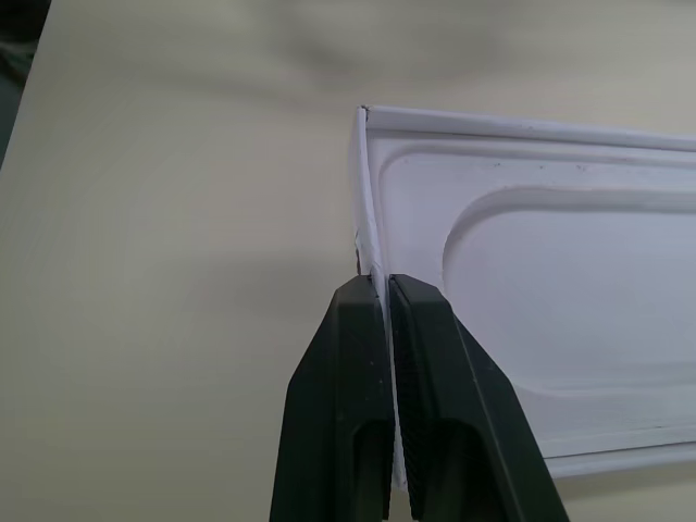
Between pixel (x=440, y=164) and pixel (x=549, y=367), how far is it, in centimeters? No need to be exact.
approximately 6cm
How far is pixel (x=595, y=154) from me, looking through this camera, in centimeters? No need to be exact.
approximately 12cm
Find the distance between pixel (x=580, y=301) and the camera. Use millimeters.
approximately 113mm
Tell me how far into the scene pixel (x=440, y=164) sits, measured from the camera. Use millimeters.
approximately 115mm
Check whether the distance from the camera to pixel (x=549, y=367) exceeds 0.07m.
yes
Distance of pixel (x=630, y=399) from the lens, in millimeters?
approximately 104mm
